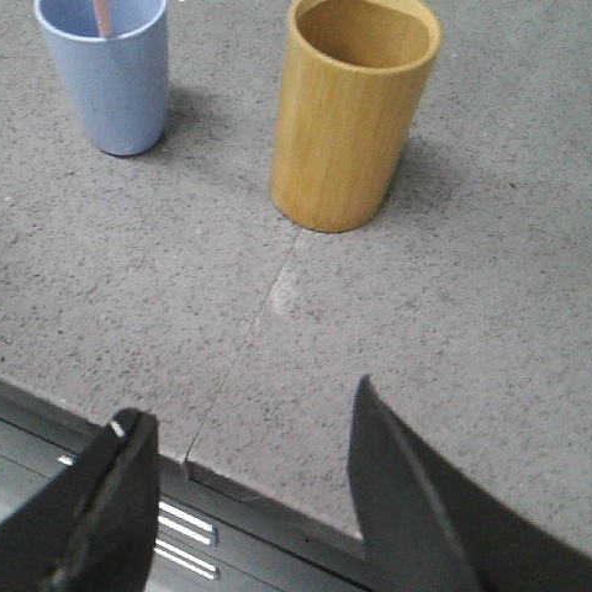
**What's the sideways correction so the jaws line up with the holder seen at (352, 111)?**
right: 5.5 centimetres

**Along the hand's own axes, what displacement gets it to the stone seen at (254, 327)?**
right: 0.5 centimetres, down: 8.5 centimetres, forward: 23.8 centimetres

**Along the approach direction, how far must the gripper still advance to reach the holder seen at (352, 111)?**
23.4 centimetres

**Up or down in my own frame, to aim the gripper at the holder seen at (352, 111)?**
up

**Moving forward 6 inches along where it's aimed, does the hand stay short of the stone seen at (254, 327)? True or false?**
true

